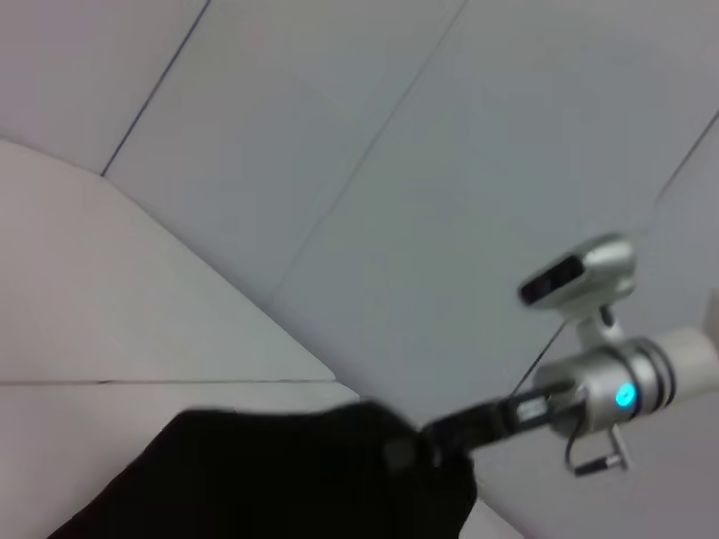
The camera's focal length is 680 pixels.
- what is distance of the point at x=630, y=302 to the camera
Use a full sentence.
- In camera coordinates, the point at x=630, y=302 has a depth of 32.5 inches.
- The point at x=154, y=219 or the point at x=674, y=298: which one is nearer the camera? Use a full sentence.
- When the point at x=154, y=219 and the point at x=674, y=298 are compared by distance to the camera, the closer is the point at x=674, y=298.
- Pick the farther one: the point at x=144, y=174 or the point at x=467, y=23. Use a full sentence.
- Measured from the camera, the farther of the point at x=144, y=174 and the point at x=467, y=23 is the point at x=144, y=174.
- Would you say the point at x=145, y=377 lies more than 10 inches from where the camera is? Write 1 for yes and 0 for no.
- 1
- what is distance of the point at x=581, y=81 to the camera
Use a full sentence.
- In this image, the depth of the point at x=581, y=81 is roughly 34.0 inches.
